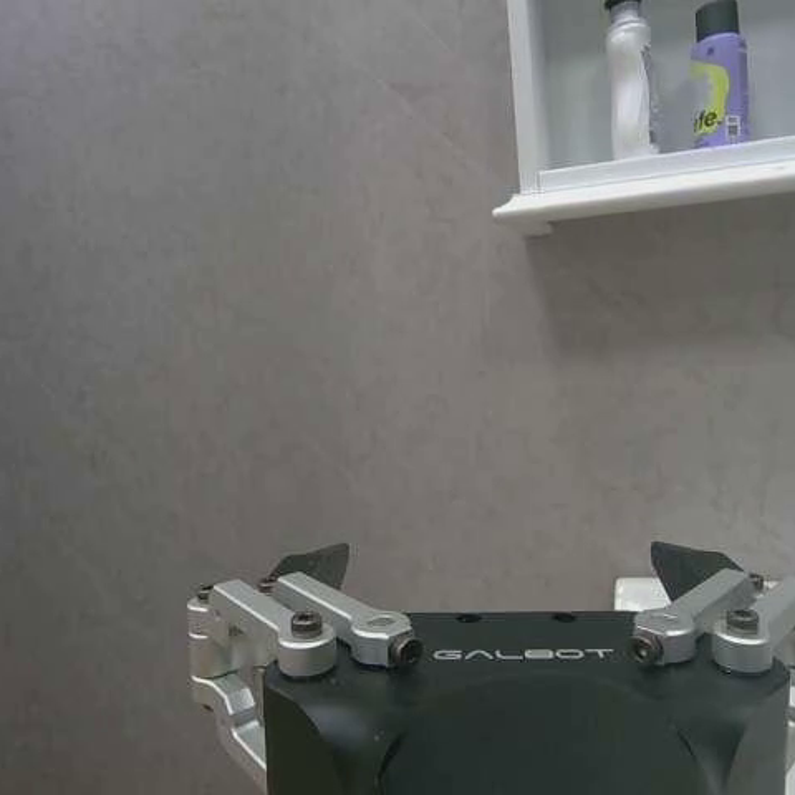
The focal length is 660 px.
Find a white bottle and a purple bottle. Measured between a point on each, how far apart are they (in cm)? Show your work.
White bottle: pixel (628, 37), depth ~ 55.4 cm
Purple bottle: pixel (717, 57), depth ~ 53.1 cm
Offset in the image plane ~ 7.4 cm
Depth offset = 55.4 - 53.1 = 2.3 cm
Straight-line distance = sqrt(offset in the image plane**2 + depth offset**2) = sqrt(7.4**2 + 2.3**2) = 7.7 cm
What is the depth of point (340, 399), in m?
0.76
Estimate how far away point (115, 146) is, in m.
0.81
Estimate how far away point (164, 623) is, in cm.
89.9
